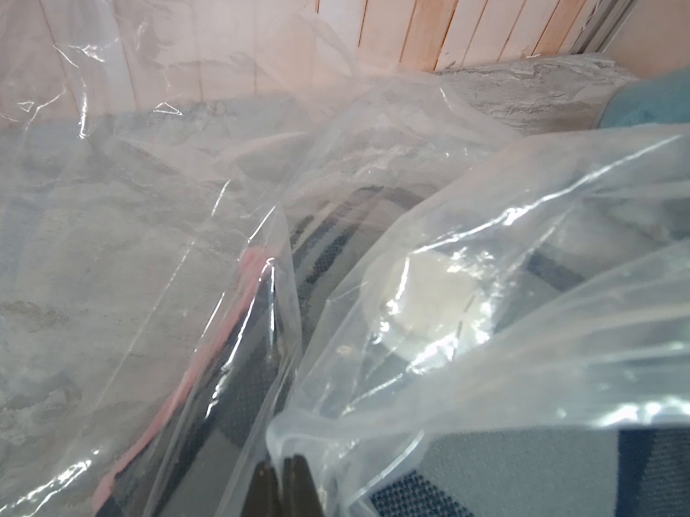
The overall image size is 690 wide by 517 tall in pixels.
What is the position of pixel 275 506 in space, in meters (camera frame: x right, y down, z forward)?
(-0.015, 0.048, 0.075)

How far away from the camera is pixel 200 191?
0.33 meters

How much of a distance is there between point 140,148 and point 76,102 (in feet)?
0.32

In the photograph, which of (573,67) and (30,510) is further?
(573,67)

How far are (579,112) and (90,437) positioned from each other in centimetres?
60.9

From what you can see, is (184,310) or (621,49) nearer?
(184,310)

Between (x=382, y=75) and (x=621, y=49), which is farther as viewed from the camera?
(x=621, y=49)

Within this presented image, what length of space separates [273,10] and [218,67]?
0.272 feet

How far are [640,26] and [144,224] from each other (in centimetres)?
72.0

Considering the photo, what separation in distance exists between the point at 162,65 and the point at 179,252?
221 mm

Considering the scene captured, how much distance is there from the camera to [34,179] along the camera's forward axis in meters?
0.30

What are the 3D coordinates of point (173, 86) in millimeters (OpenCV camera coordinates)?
(-195, -182, 396)

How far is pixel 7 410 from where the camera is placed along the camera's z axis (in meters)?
0.20

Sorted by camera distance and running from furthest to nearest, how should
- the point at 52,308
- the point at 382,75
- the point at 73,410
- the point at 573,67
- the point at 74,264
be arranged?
the point at 573,67, the point at 382,75, the point at 74,264, the point at 52,308, the point at 73,410

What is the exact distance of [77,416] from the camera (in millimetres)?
206

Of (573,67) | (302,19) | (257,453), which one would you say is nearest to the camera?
(257,453)

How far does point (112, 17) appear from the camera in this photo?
1.081ft

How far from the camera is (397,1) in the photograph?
0.46 meters

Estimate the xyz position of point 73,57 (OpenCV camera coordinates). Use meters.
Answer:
(-0.270, -0.189, 0.332)

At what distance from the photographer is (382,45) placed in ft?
1.62

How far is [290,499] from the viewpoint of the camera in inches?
2.99

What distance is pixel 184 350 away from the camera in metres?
0.24

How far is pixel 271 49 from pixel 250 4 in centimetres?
5.0
